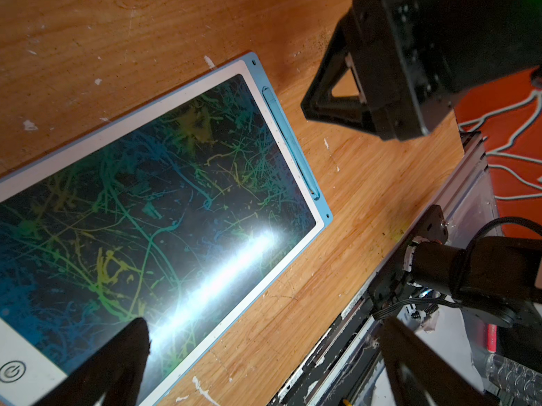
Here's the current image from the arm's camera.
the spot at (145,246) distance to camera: 7.2 inches
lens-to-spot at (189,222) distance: 7.8 inches
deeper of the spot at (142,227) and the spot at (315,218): the spot at (315,218)
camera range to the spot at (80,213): 6.3 inches
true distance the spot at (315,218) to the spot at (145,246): 6.9 inches
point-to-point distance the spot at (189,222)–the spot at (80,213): 3.0 inches
